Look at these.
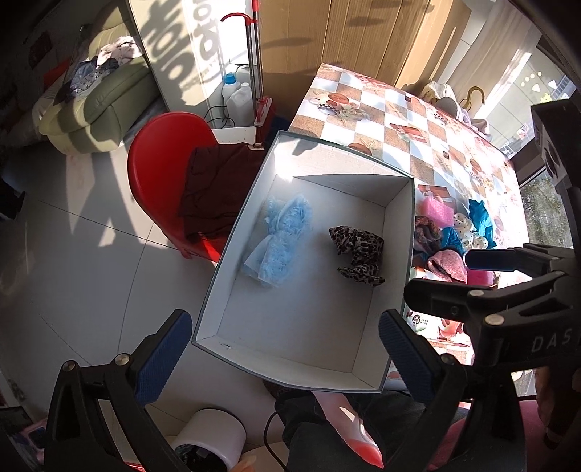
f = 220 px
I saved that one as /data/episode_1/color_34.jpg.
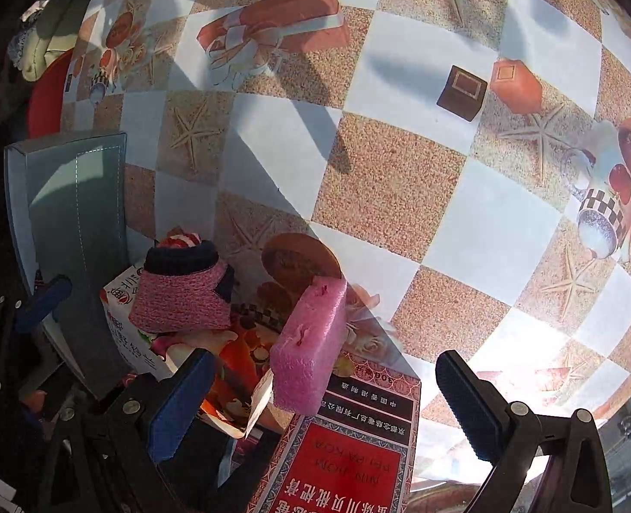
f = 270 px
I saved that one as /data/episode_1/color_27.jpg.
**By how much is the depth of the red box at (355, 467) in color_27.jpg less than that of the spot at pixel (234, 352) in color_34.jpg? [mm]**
123 millimeters

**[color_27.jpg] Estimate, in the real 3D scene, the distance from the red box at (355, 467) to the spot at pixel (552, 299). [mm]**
Around 153 millimeters

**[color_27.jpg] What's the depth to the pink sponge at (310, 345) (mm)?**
Around 106 millimeters

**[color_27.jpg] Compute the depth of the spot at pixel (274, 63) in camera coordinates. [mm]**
Around 119 millimeters

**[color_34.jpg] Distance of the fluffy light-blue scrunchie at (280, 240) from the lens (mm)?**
Around 292 millimeters

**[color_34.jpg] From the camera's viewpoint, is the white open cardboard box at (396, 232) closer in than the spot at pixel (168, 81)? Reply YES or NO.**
YES

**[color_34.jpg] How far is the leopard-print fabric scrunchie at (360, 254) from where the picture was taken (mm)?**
Around 284 millimeters

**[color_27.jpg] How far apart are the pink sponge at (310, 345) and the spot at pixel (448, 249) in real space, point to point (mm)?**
Around 88 millimeters

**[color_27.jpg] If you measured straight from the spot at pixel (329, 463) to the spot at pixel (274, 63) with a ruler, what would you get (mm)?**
Around 216 millimeters

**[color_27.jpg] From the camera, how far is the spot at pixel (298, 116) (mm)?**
Around 129 millimeters

